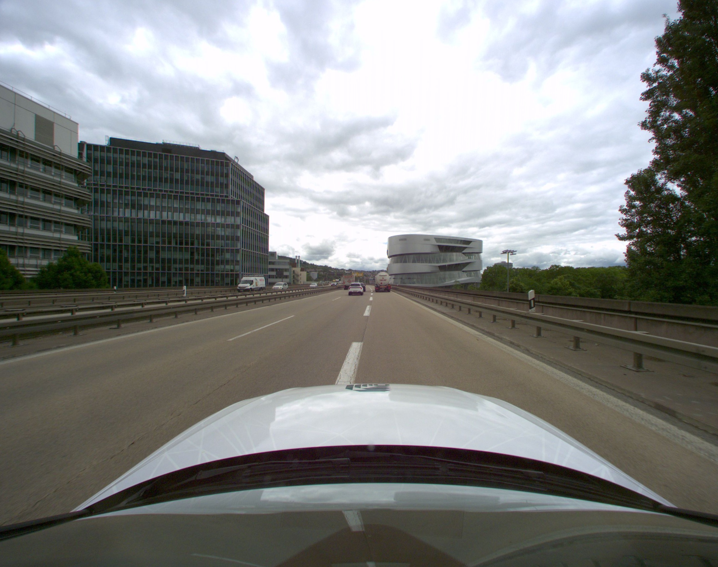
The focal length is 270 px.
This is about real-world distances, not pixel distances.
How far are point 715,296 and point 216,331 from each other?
19.7m

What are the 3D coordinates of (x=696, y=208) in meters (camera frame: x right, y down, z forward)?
(13.93, -3.04, 11.25)

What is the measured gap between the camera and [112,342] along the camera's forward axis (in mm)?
7434

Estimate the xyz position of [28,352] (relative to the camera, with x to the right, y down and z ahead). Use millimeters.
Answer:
(-7851, 1640, 6284)

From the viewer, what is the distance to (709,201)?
11.1 meters

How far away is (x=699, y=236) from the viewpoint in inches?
461

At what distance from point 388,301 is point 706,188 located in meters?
17.2

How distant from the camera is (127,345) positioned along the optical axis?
705 cm

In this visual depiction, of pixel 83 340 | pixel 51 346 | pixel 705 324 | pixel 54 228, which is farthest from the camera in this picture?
pixel 54 228

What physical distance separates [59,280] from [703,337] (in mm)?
42529

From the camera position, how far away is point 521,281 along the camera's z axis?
65.5 meters

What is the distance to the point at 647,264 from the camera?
13.2 metres

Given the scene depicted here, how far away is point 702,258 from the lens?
1197 centimetres

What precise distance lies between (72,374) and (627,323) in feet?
35.1

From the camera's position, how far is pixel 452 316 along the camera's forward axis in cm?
1186

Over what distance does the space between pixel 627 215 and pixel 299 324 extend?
1774 cm

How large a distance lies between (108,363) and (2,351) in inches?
132

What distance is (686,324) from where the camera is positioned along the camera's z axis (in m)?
4.54

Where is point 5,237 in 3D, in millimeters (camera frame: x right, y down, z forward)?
(-47441, -5803, 35598)

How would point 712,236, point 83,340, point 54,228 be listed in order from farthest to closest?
1. point 54,228
2. point 712,236
3. point 83,340

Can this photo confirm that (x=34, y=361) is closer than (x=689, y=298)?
Yes

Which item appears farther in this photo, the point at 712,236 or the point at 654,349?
the point at 712,236

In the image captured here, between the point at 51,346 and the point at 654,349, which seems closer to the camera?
the point at 654,349
